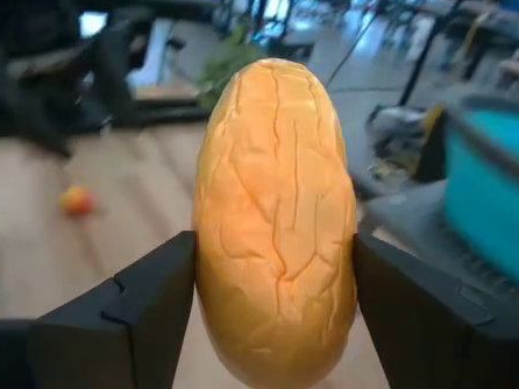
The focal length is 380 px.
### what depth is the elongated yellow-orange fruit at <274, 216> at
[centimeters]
9.6 centimeters or so.

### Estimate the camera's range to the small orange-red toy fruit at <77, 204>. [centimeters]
It's 42.1 centimeters away.

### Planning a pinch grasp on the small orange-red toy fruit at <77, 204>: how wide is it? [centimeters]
I'd estimate 3.3 centimeters.

